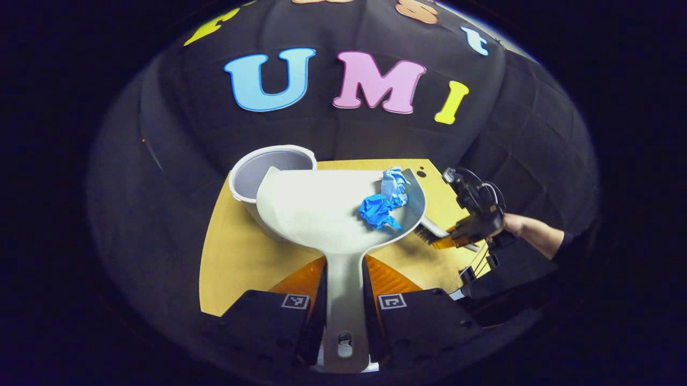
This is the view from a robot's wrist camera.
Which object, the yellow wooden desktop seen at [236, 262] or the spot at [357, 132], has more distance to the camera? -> The spot at [357, 132].
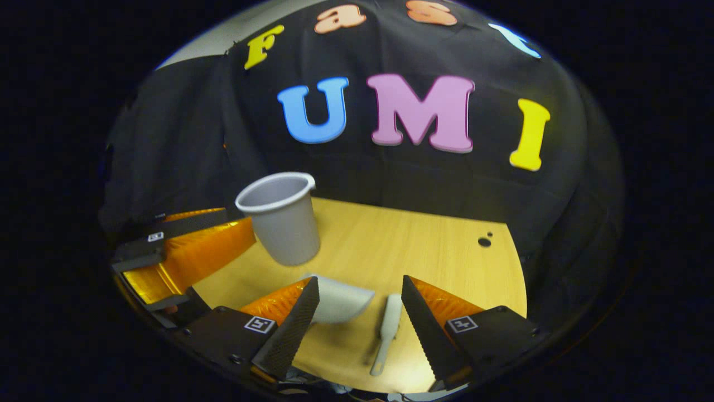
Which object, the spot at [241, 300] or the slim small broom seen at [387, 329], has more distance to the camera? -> The spot at [241, 300].
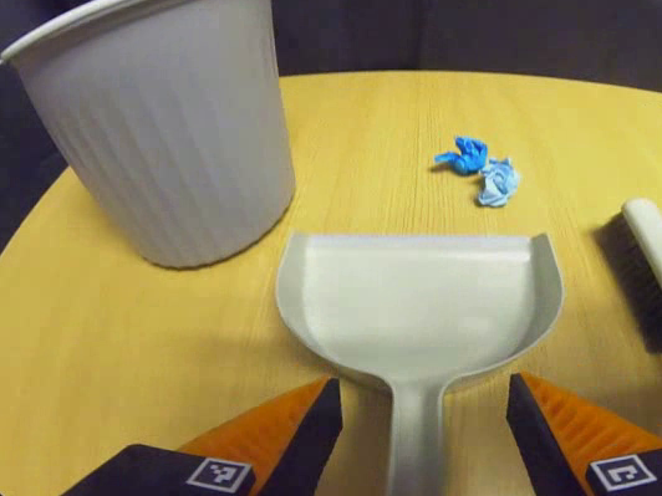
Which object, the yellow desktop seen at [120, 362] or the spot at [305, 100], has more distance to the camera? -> The spot at [305, 100].
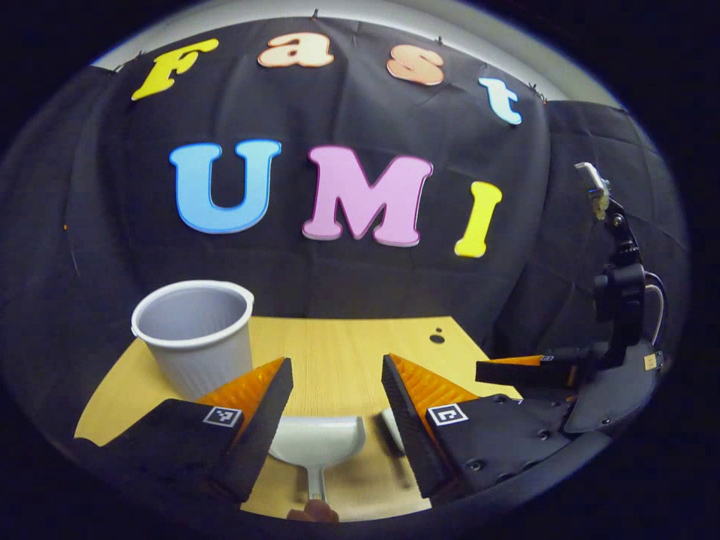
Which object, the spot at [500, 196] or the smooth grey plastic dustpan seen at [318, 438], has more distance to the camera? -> The spot at [500, 196].
